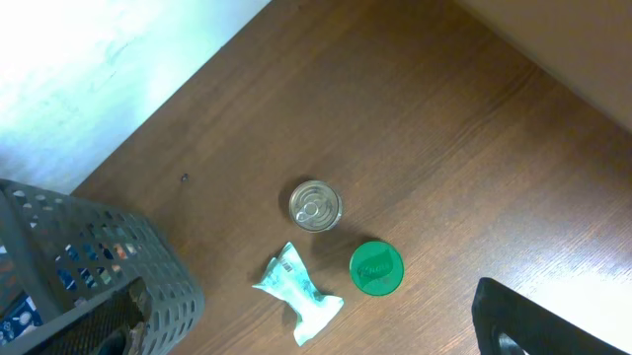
Along the camera's viewing axis, the point at [586, 169] is 16.9in out.
From the lens, the point at [115, 151] is about 23.8in away.
The camera sees the point at [249, 101] at a depth of 22.1in.
The distance from the camera to the point at [567, 226] is 16.6in.
Measured from the camera, the point at [350, 110] is 20.4in away.
The direct distance between the point at [353, 113] and the point at [249, 101] works out to 7.2in.
Relative to the camera, the point at [130, 175] sits at a depth of 23.1in.
In camera coordinates, the point at [353, 113] has a depth of 20.3in.
